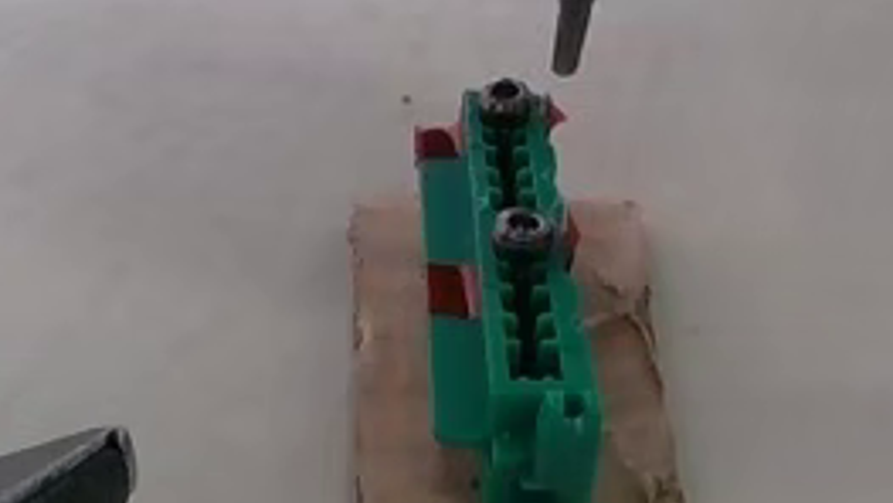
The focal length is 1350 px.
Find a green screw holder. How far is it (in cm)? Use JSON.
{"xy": [517, 395], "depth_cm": 10.5}
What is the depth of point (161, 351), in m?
0.129
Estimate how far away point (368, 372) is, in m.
0.123
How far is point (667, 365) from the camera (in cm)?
13.1
